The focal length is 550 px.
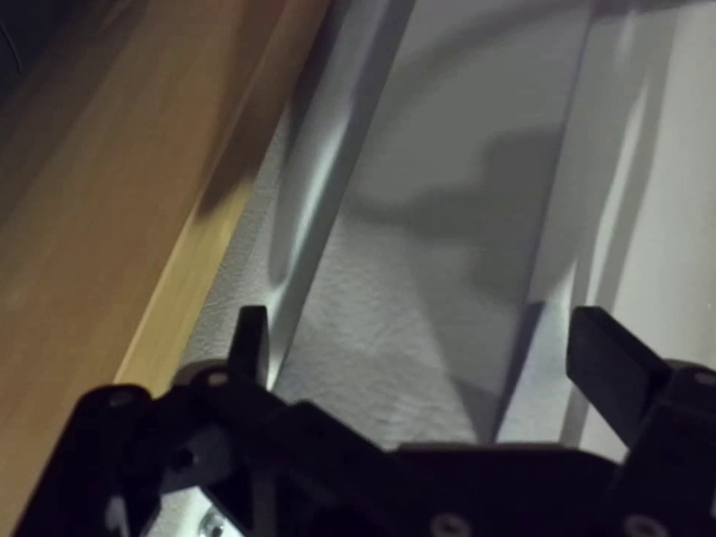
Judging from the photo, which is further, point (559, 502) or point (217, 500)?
point (217, 500)

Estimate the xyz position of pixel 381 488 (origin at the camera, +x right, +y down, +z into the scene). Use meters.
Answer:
(0.003, 0.031, 0.077)

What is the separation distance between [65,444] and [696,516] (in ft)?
0.315

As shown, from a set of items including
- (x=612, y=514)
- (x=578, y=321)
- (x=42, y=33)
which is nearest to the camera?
(x=612, y=514)

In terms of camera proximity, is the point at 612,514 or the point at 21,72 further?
the point at 21,72

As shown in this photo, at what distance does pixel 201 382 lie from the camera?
11.2 centimetres

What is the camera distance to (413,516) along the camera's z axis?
7.2 centimetres

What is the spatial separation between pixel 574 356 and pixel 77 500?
133 mm

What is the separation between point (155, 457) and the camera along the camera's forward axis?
0.108 meters

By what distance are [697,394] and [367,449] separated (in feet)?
0.241

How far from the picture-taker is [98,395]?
0.103m

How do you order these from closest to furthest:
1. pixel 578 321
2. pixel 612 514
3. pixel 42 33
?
pixel 612 514 < pixel 578 321 < pixel 42 33

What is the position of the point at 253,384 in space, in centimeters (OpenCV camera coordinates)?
(-2.2, 2.4, 11.3)

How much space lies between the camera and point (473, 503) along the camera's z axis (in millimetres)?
76

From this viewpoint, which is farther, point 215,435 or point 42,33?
point 42,33

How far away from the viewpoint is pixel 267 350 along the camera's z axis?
144mm

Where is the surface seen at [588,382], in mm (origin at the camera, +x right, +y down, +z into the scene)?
(63, 31, 155)

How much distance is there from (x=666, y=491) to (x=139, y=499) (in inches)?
3.40

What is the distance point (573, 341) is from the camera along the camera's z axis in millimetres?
163

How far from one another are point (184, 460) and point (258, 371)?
27mm

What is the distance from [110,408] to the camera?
10.0cm

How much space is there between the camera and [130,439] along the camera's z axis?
93mm

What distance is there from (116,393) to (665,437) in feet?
0.322
